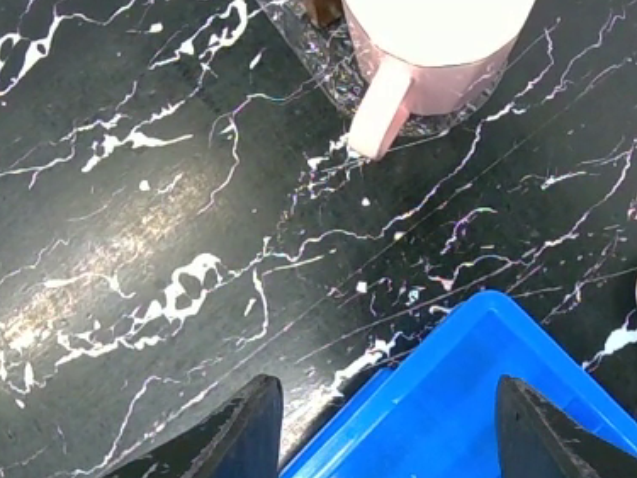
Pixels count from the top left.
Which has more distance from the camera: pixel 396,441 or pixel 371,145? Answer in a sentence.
Of pixel 371,145 and pixel 396,441, the more remote from the camera is pixel 396,441.
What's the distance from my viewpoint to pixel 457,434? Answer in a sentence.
Looking through the camera, pixel 457,434 is about 363 millimeters away.
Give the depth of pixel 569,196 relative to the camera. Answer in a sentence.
The distance from the camera to pixel 569,196 is 378 millimeters.
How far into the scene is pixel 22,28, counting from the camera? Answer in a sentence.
The range from the camera to pixel 22,28 is 413 millimeters.
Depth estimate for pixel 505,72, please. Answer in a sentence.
The range from the camera to pixel 505,72 is 389 millimeters.
